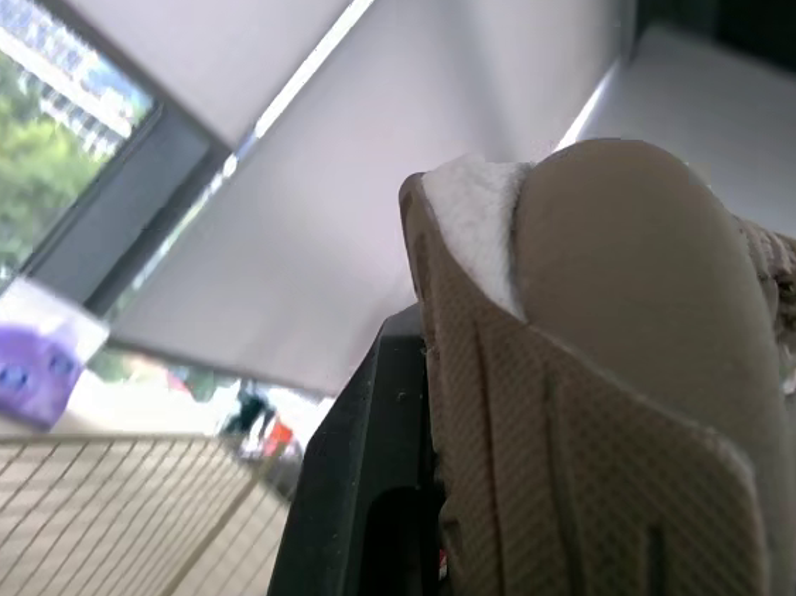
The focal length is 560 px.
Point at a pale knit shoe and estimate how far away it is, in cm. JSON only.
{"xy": [614, 444], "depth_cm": 5.6}
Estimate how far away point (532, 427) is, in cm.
5.9
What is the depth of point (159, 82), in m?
0.918
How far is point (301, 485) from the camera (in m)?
0.062
